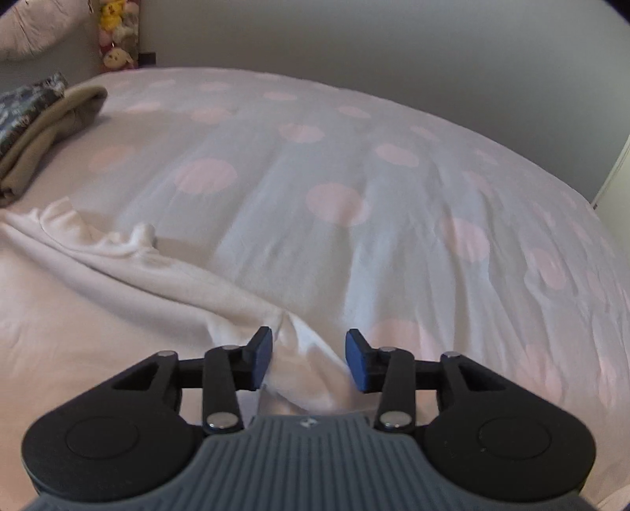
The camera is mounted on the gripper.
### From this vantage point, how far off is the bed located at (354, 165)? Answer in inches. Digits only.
14.6

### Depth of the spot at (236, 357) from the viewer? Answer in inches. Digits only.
3.6

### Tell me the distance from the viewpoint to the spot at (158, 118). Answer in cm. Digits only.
38.9

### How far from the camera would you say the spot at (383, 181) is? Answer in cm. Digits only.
35.8

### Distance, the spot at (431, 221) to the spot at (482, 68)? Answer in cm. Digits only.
135.4

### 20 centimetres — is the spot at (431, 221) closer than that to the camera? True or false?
false

